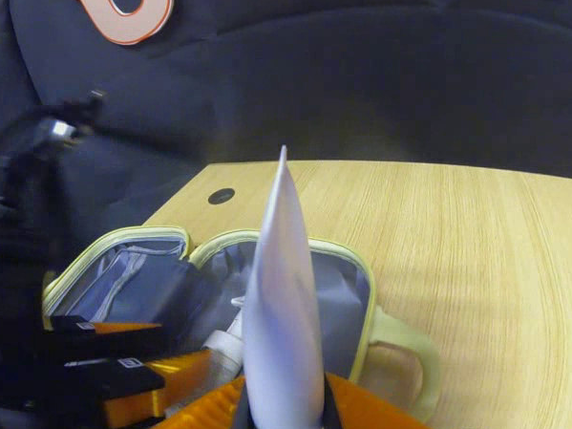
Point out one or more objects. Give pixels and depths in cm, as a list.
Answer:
- counter [526,273]: 27.1 cm
- tube [283,311]: 10.1 cm

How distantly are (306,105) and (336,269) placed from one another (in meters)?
0.320

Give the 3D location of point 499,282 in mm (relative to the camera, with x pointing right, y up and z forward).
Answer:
(243, -80, 276)

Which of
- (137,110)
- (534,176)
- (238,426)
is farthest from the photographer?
(137,110)

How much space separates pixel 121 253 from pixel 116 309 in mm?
113

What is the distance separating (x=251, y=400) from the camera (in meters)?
0.103

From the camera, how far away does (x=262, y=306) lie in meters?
0.100

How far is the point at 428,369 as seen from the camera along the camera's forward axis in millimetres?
222

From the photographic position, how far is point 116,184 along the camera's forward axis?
73.5cm

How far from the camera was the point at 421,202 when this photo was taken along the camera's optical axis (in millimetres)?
422

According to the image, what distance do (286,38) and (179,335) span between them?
0.463 meters

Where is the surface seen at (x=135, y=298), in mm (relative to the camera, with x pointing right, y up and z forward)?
(-185, -113, 327)

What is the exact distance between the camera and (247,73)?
450 mm

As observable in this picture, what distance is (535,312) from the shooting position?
0.228 meters

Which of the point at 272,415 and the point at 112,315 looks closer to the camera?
the point at 272,415

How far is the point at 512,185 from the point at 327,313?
382 millimetres

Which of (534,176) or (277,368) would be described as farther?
(534,176)

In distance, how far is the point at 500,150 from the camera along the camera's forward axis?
0.402 m
